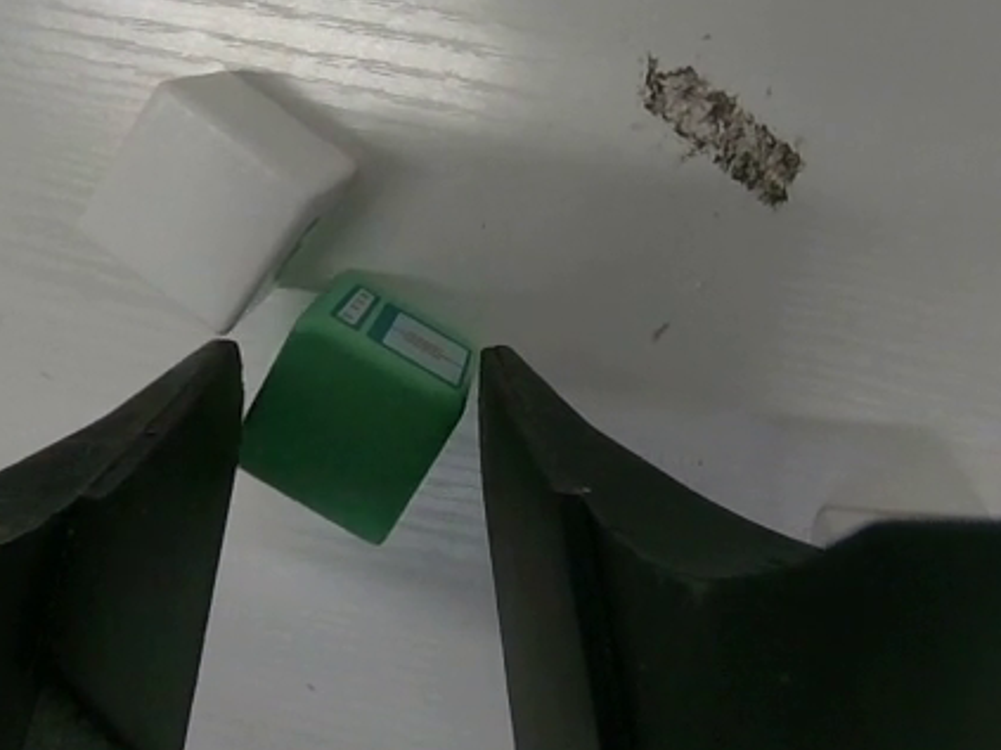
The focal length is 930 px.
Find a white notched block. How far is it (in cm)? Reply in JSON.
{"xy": [216, 185], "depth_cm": 14.0}
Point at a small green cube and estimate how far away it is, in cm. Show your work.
Pixel: (358, 408)
Edge pixels: (300, 503), (411, 313)
Size in pixels = √((411 - 300)² + (503 - 313)²) = 220 px
Actual size ≈ 3.7 cm
Distance = focal length · actual size / size in pixels = 930 · 3.7 / 220 = 15.6 cm
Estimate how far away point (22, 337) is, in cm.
18.5
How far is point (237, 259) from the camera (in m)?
0.142
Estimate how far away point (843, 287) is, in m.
0.156
